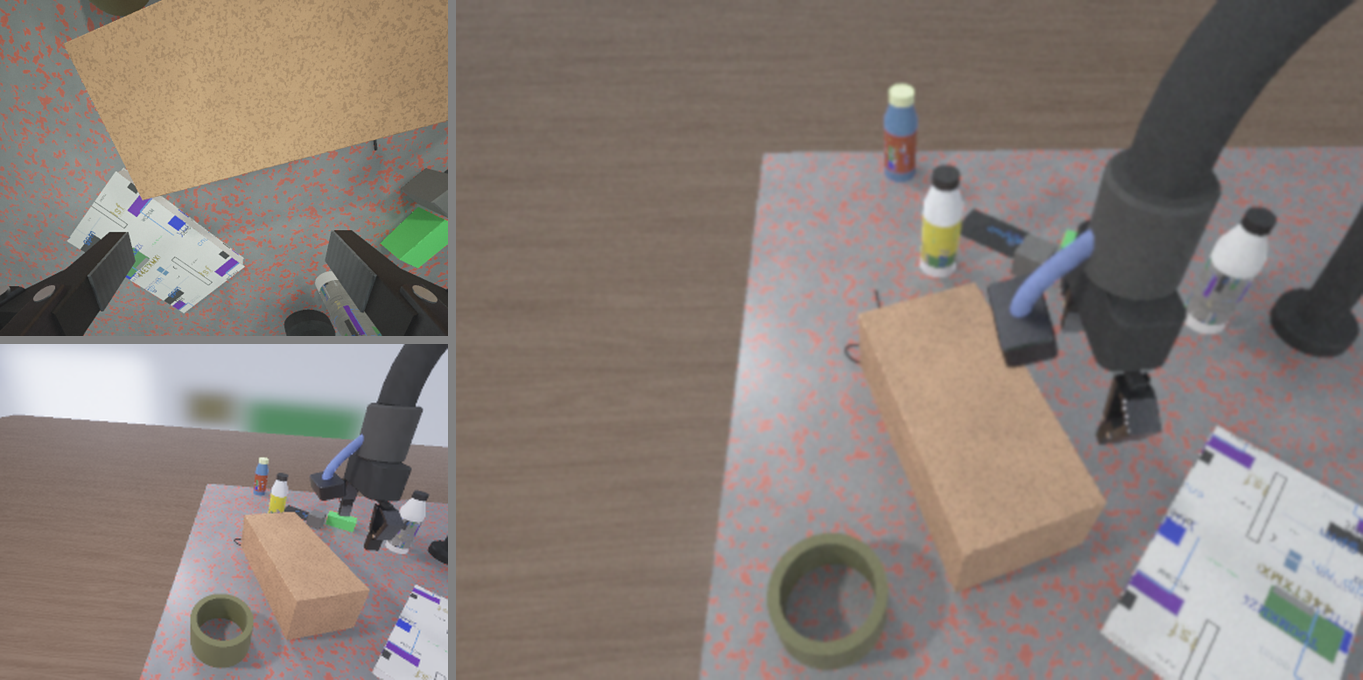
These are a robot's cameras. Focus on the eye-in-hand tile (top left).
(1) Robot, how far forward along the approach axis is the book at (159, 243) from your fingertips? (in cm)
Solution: 13.5 cm
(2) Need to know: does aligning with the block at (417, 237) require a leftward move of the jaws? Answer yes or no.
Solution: No
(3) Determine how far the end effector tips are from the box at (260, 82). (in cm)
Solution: 10.5 cm
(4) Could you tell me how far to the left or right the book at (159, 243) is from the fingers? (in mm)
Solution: Left 106 mm
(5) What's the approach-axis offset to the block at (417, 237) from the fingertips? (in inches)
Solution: 4.5 in
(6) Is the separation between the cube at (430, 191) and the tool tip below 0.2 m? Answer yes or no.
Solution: No
